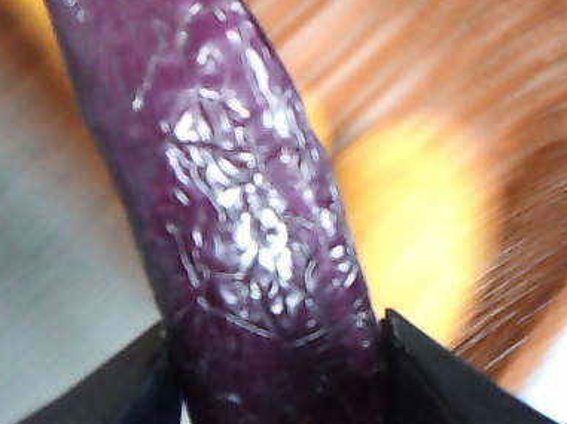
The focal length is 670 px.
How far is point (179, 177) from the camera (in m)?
0.102
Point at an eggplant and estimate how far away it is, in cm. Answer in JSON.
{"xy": [191, 106], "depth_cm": 10.2}
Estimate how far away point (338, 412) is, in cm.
10.9
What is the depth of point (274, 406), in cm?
10.7
